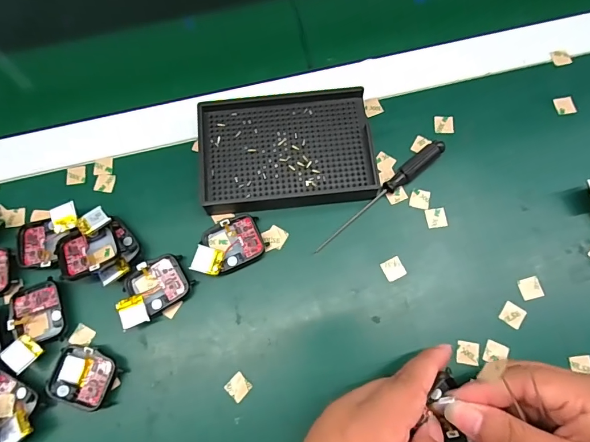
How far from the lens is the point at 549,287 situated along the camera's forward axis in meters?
0.292

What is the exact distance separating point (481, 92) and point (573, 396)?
0.807ft

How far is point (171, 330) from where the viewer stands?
0.960 feet

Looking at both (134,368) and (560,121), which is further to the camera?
(560,121)

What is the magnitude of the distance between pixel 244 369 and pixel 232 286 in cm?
6.0

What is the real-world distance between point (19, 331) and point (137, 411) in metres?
0.105

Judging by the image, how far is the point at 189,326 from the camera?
0.293 meters

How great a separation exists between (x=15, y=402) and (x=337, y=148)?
29.7cm

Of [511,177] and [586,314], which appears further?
[511,177]

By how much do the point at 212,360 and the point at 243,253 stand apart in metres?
0.080

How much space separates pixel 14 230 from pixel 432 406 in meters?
0.331

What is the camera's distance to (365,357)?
0.927 feet

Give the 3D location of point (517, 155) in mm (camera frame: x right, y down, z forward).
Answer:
(185, -55, 327)

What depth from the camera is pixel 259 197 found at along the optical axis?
0.308 m

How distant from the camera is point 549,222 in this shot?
0.309 m

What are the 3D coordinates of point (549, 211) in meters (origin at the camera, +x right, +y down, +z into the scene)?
(0.203, -0.007, 0.313)

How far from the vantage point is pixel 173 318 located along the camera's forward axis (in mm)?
294

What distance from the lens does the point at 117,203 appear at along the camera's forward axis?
324mm

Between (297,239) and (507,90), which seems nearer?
(297,239)

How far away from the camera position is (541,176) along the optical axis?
1.060ft

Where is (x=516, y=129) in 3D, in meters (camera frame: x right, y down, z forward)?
(0.188, -0.078, 0.333)
